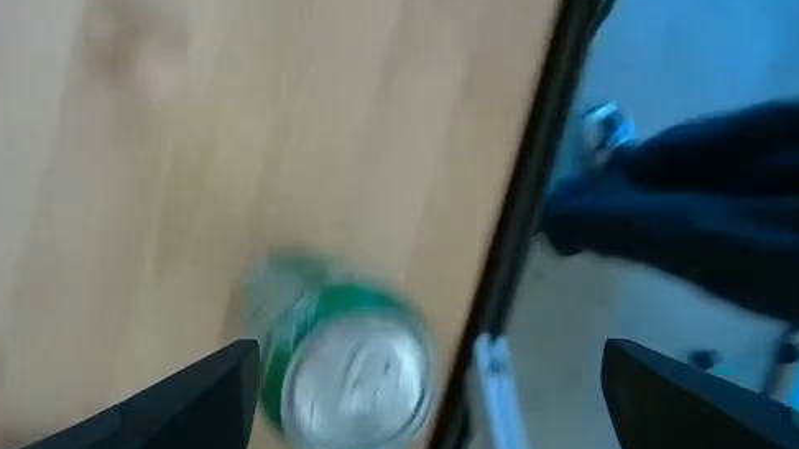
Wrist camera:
Lining my fingers up with the green Sprite can takes a sideways move of 22 millimeters to the left.
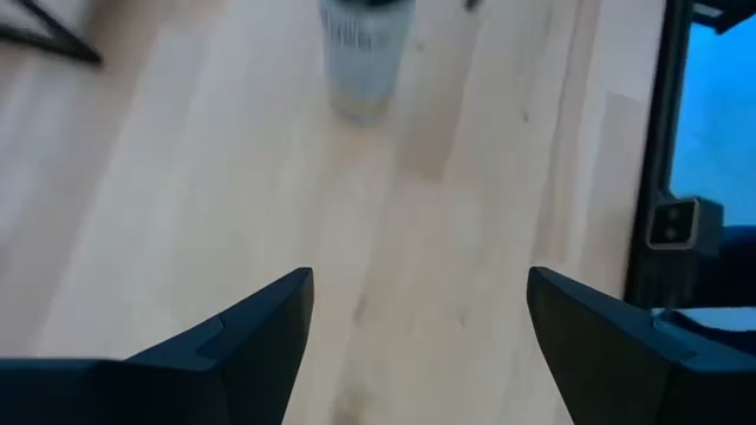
Lining my fingers up with the white can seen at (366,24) takes a sideways move of 19 millimeters to the left.
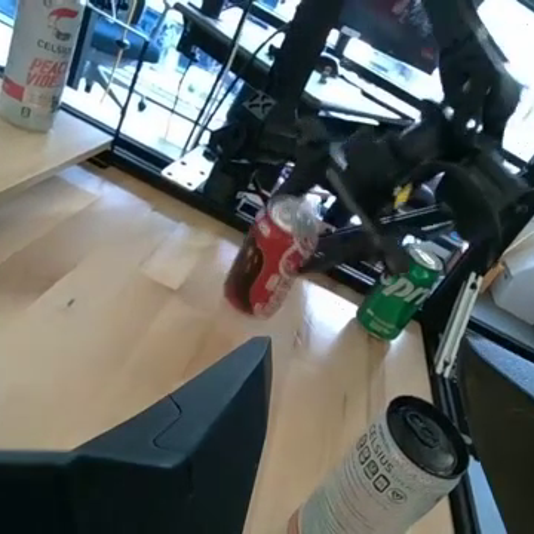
Lining my fingers up with the red Coca-Cola can takes a sideways move of 50 millimeters to the left.
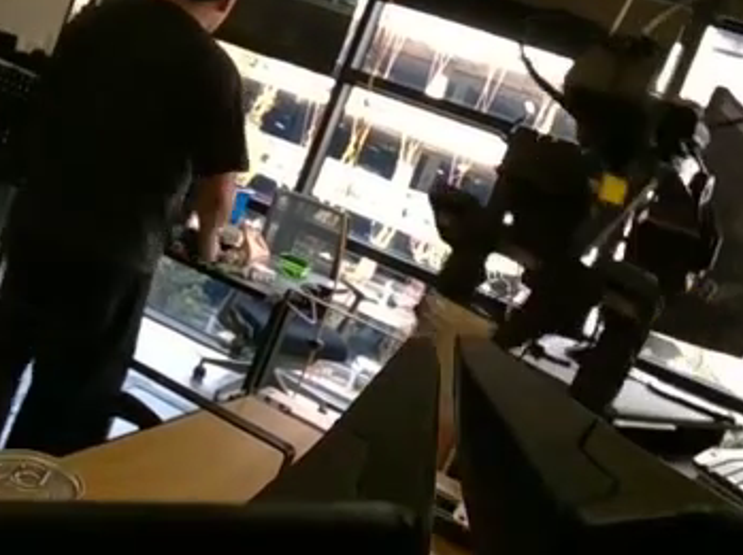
Lining my fingers up with the can seen at (11,477) takes a sideways move of 187 millimeters to the left.
